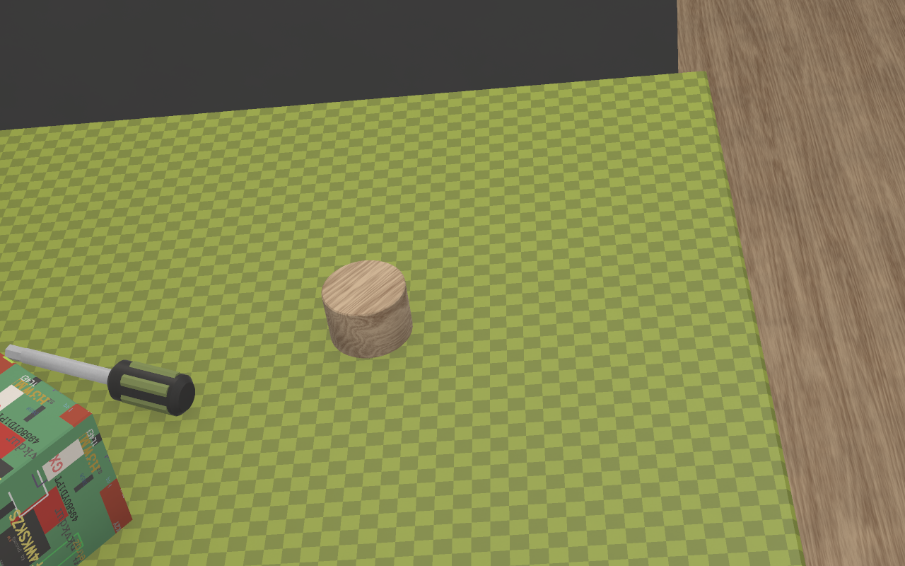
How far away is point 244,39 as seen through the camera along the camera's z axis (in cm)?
124.1

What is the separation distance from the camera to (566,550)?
63.2cm

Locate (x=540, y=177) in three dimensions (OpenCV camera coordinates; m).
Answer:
(0.048, -0.058, 0.829)

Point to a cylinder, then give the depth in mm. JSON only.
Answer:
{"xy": [367, 308], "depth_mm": 719}

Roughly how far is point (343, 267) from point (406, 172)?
120 mm

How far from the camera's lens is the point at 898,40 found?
93.66 inches

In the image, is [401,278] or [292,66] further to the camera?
[292,66]

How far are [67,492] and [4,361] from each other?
0.222 ft

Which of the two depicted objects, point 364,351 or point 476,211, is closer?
point 364,351

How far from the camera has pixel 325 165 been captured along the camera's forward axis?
0.861 metres

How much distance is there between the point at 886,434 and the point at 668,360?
3.728ft

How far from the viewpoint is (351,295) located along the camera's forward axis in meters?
0.727

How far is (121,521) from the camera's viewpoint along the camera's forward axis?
0.666m

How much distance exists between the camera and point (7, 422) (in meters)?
0.628

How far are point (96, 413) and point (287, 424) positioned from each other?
0.096 m

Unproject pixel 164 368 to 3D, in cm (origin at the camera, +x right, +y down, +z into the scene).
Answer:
(-13.6, 4.1, 71.5)

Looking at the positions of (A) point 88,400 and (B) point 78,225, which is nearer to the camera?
(A) point 88,400

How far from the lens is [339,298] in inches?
28.62
